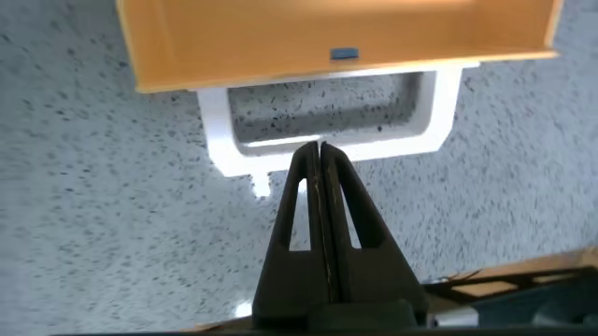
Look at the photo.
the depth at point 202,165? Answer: Point 202,165 sits about 8.0 inches away.
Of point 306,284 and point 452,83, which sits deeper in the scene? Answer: That's point 452,83.
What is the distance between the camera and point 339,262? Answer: Depth: 2.9 inches.
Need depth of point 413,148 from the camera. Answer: Approximately 7.3 inches.
